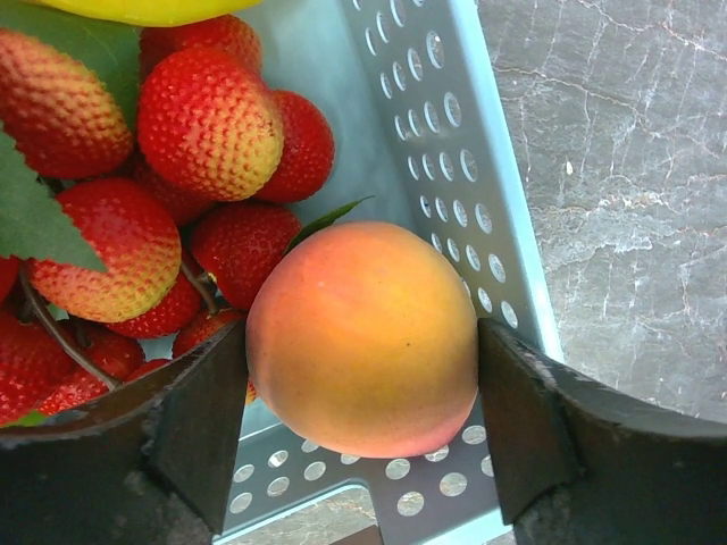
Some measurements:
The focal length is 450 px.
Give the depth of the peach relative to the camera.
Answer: 115 mm
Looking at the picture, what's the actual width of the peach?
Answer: 67 mm
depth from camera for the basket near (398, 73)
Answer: 136 mm
